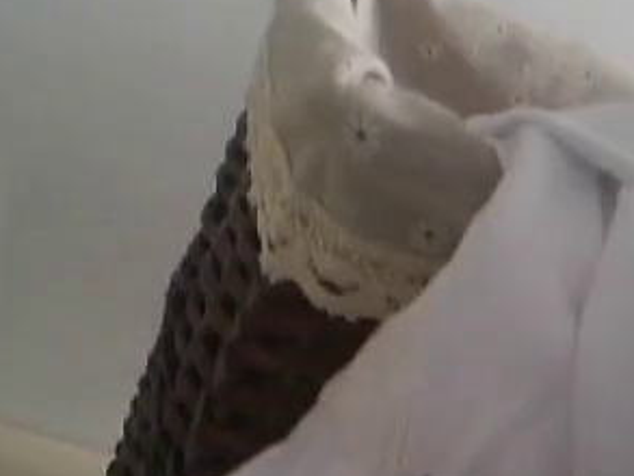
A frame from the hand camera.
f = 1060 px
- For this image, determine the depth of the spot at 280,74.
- 29.5 cm
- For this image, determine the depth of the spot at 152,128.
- 58.1 cm
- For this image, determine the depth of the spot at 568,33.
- 54.9 cm
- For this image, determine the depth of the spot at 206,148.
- 58.6 cm
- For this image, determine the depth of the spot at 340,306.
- 29.0 cm
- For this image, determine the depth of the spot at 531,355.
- 20.4 cm
